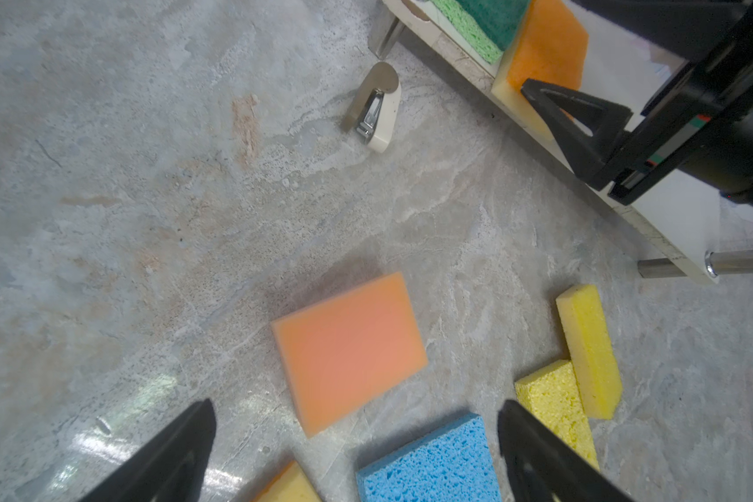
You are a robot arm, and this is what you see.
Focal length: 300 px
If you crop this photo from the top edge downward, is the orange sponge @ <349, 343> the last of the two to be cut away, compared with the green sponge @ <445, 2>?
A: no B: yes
B
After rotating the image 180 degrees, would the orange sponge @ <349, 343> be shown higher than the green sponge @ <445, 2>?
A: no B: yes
B
